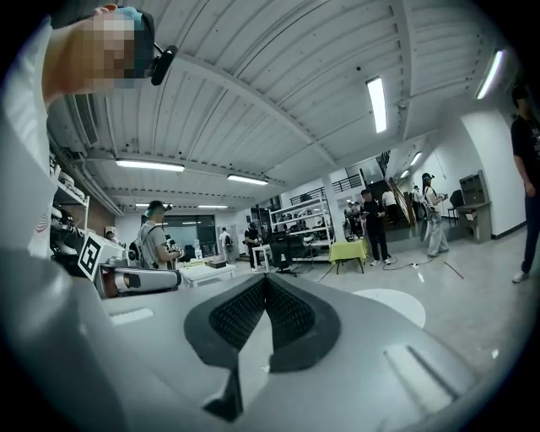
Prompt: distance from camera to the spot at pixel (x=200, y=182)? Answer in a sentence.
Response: I'd estimate 3.65 metres.

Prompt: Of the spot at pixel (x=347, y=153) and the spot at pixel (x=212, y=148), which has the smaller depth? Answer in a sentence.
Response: That would be the spot at pixel (x=212, y=148).

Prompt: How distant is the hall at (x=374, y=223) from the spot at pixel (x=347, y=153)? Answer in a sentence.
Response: That's roughly 2.13 metres.

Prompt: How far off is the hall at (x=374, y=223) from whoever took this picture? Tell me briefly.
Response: Looks like 2.32 metres.

